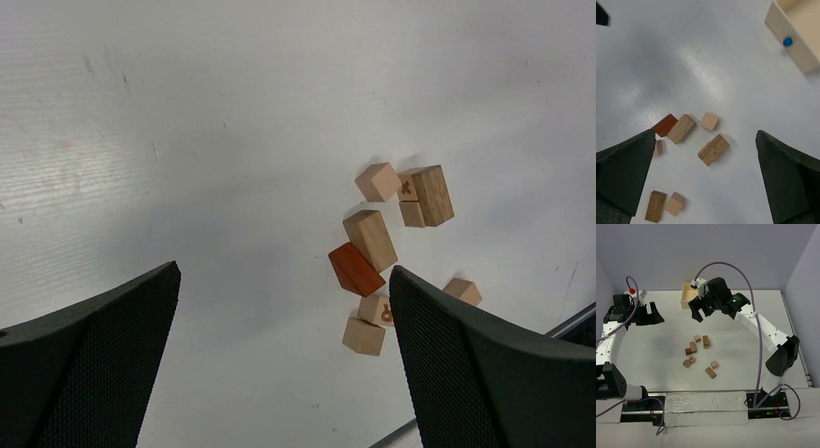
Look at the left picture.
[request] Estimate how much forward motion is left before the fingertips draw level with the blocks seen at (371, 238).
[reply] 14.4 centimetres
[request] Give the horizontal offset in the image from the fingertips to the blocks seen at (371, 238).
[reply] Right by 7.9 centimetres
